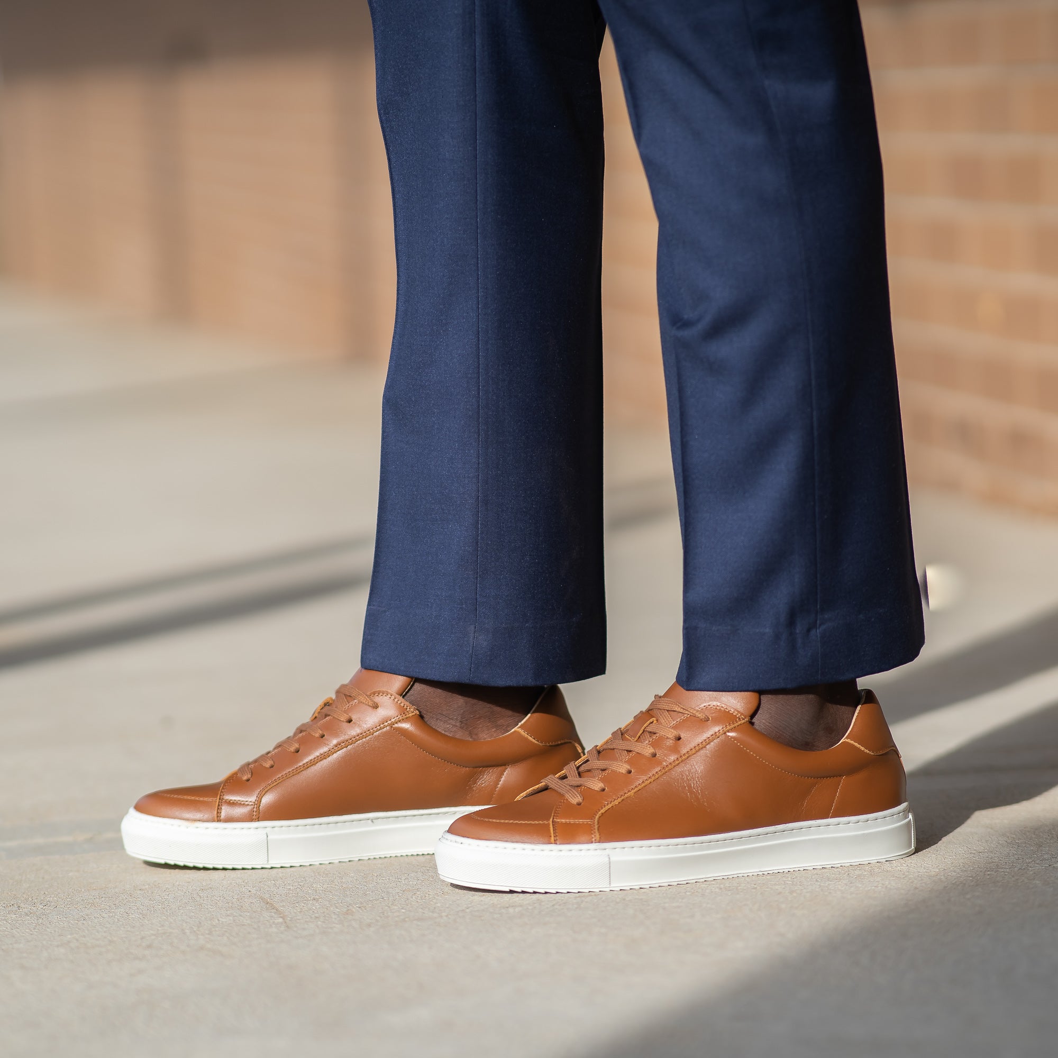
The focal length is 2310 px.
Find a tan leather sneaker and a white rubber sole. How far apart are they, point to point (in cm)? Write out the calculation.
Tan leather sneaker: pixel (690, 806), depth: about 143.2 cm
White rubber sole: pixel (675, 855), depth: about 142.9 cm
Difference across the image: about 3.1 cm
Depth difference = 143.2 - 142.9 = 0.3 cm
Distance = sqrt(difference across the image^2 + depth difference^2) = sqrt(3.1^2 + 0.3^2) = 3.1 cm
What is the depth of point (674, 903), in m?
1.402
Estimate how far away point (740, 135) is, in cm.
138.7
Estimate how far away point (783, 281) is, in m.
1.393
